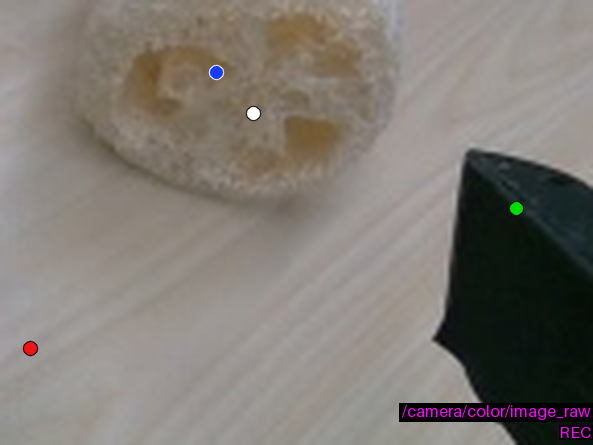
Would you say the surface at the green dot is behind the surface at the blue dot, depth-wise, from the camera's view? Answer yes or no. No
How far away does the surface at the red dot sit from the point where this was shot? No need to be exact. Somewhere near 169 mm.
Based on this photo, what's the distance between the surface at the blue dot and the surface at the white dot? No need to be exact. That's roughly 13 mm.
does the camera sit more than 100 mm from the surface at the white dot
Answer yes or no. Yes
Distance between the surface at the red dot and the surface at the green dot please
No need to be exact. The distance is about 109 mm.
